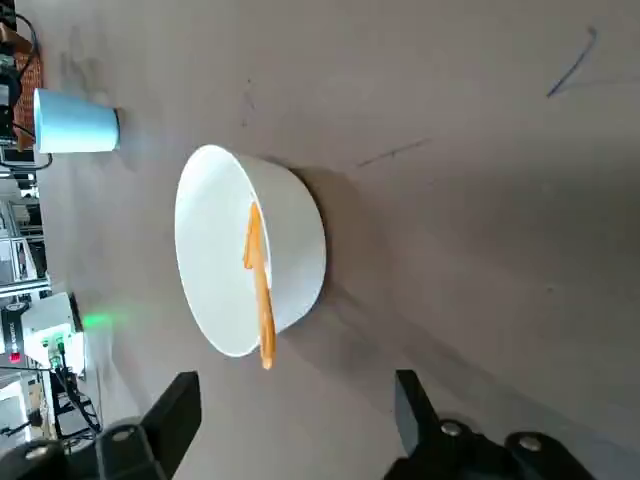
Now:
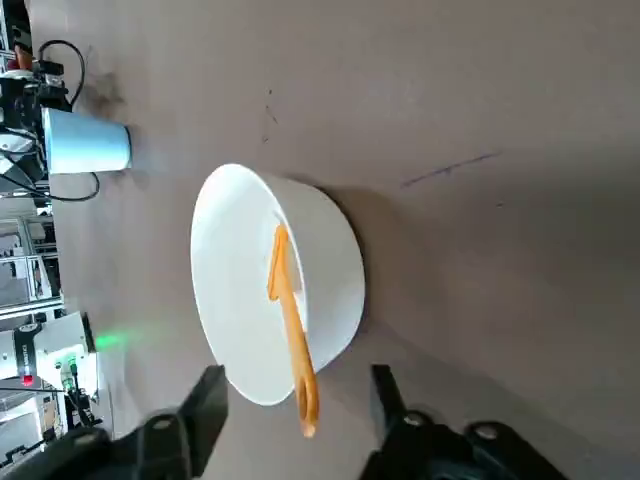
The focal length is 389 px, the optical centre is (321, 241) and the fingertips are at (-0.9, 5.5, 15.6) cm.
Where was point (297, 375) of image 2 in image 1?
[261, 325]
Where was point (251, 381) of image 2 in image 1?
[226, 339]
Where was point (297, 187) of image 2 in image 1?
[269, 167]
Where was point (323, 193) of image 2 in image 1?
[292, 173]
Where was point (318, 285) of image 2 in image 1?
[283, 252]
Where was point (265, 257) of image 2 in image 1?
[242, 233]
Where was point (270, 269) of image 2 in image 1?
[245, 243]
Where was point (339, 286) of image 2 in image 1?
[302, 253]
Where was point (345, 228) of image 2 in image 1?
[310, 205]
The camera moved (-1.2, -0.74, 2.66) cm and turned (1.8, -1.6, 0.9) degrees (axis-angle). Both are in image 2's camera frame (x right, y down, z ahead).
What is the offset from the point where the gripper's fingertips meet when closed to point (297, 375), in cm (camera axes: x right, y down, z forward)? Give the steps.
Match in image 1: (261, 325)
Lens distortion: small
With the camera's turn undone = (261, 325) rotated by (-1.8, 1.6, -0.9) degrees = (273, 338)
Parallax in y = 338 - 375 = -37 px
Pixels from centre = 338 - 241 = 97 px
Depth = (focal length * move down - pixels from centre * move ahead) / parallax = (389 * (-0.74) - 97 * 2.66) / (-37) = (-287.86 - 258.02) / (-37) = -545.88 / (-37) = 14.8 cm
Right of the camera = (x - centre x) * depth / focal length = (297 - 321) * 14.8 / 389 = -0.9 cm
Down from the camera = (y - centre y) * depth / focal length = (375 - 241) * 14.8 / 389 = 5.1 cm
From the fingertips = (right, down, depth) - fingertips = (-0.9, 5.1, 14.8) - (-0.9, 5.5, 15.6) = (0.0, -0.4, -0.8) cm
Between the fingers? yes
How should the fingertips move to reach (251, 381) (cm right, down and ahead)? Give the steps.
Match in image 1: (226, 339)
Lens distortion: small
With the camera's turn undone = (226, 339) rotated by (-1.8, 1.6, -0.9) degrees = (238, 353)
Parallax in y = 353 - 381 = -28 px
Pixels from centre = 353 - 241 = 112 px
Depth = (focal length * move down - pixels from centre * move ahead) / parallax = (389 * (-0.74) - 112 * 2.66) / (-28) = (-287.86 - 297.92) / (-28) = -585.78 / (-28) = 20.9 cm
Right of the camera = (x - centre x) * depth / focal length = (251 - 321) * 20.9 / 389 = -3.8 cm
Down from the camera = (y - centre y) * depth / focal length = (381 - 241) * 20.9 / 389 = 7.5 cm
From the fingertips = (right, down, depth) - fingertips = (-3.8, 7.5, 20.9) - (-0.9, 5.5, 15.6) = (-2.9, 2.0, 5.3) cm
Between the fingers? no
